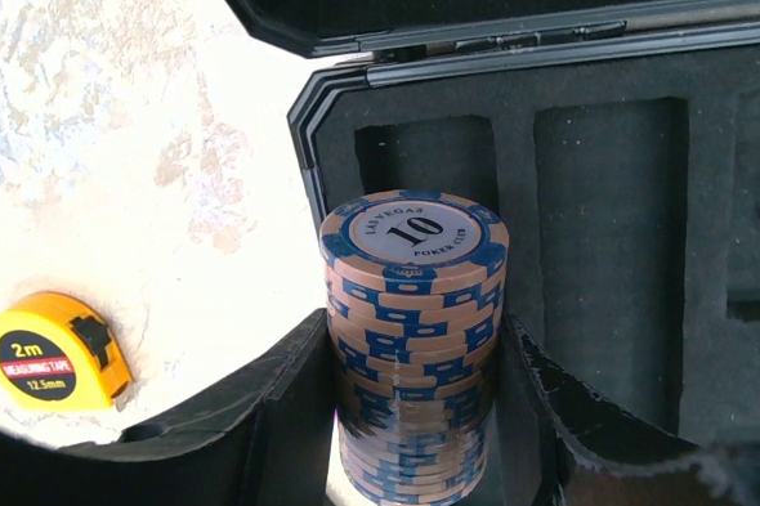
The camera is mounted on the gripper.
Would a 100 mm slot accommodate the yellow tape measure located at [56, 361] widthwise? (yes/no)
yes
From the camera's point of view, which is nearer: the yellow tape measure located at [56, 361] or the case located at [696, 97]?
the case
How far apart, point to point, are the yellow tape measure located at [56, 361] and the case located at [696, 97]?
285 mm
